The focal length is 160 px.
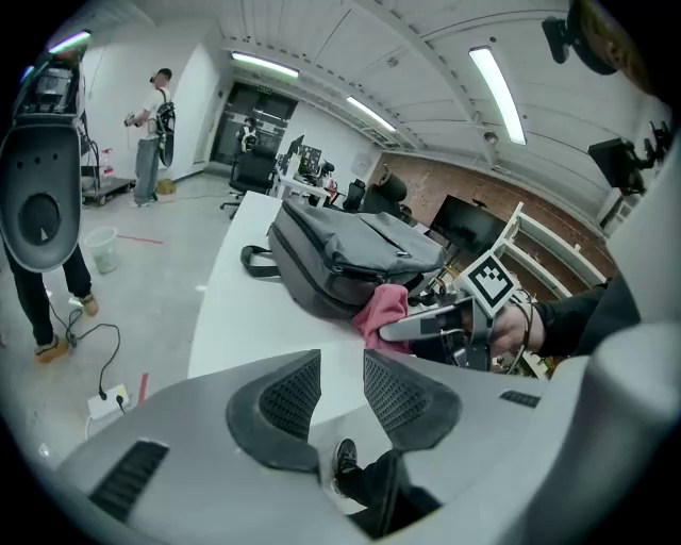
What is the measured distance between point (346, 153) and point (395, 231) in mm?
5364

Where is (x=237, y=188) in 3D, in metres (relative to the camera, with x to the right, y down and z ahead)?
(-1.374, -1.090, 1.763)

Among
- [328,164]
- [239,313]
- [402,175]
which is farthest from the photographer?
[402,175]

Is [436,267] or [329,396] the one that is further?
[436,267]

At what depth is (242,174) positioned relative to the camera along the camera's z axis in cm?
199.5

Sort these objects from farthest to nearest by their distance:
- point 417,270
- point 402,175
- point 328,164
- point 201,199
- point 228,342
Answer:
point 402,175
point 328,164
point 201,199
point 417,270
point 228,342

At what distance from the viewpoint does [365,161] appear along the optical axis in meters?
4.74

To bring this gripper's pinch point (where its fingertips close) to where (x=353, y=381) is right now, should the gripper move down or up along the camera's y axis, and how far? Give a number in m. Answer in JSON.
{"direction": "down", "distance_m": 0.087}

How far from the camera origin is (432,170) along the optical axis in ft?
10.52

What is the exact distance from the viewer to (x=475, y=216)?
6.773ft

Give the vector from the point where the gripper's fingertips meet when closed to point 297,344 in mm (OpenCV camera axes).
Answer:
(-66, 40, 82)

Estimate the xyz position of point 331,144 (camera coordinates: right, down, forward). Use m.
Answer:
(-0.333, -3.871, 4.131)

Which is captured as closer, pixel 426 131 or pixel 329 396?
pixel 329 396

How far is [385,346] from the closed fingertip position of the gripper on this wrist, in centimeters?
12.2

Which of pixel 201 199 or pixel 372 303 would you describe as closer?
pixel 372 303

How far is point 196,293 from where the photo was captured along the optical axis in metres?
0.91

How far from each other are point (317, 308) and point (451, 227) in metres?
3.04

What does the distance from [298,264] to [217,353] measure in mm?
162

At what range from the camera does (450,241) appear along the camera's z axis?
2.45 m

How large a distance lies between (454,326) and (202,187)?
12.841 feet

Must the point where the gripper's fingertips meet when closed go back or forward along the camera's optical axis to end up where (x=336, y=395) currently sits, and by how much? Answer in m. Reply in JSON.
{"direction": "forward", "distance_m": 0.048}

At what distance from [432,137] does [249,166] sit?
3.88m

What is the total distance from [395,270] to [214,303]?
28.3 centimetres

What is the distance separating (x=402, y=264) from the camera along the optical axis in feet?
0.96

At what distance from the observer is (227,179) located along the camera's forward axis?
3.26m

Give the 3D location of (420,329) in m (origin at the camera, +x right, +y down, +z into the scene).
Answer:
(0.101, 0.075, 0.190)

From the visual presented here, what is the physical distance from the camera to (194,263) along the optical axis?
1.08 meters
